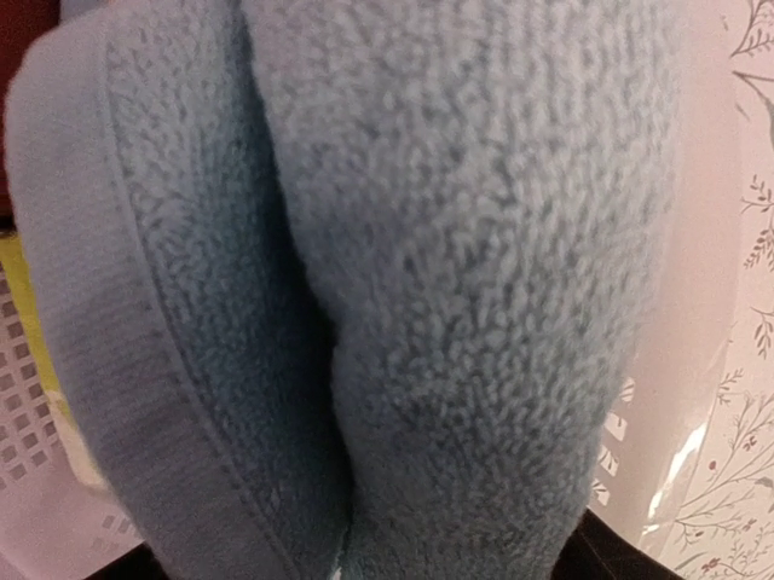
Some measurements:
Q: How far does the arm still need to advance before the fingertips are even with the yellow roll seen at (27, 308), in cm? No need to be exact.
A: Around 5 centimetres forward.
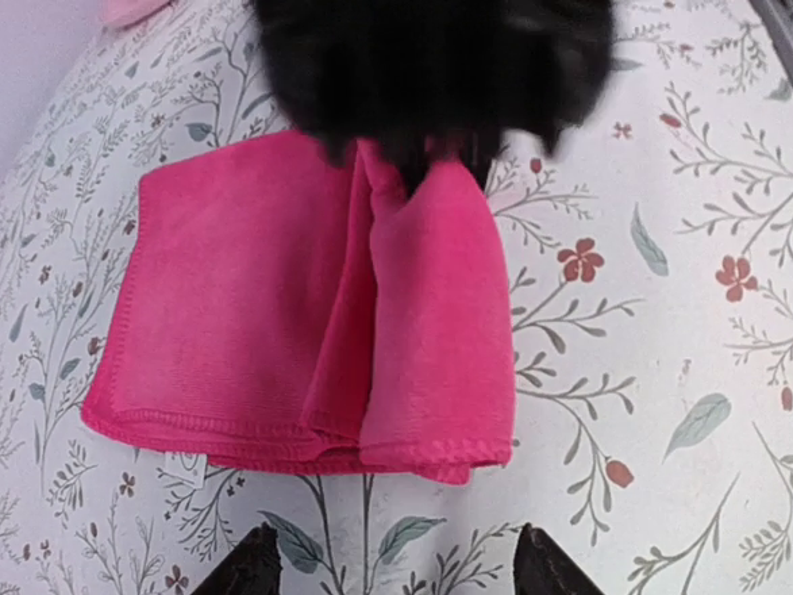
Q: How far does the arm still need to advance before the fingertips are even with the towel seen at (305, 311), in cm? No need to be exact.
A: Around 10 centimetres forward.
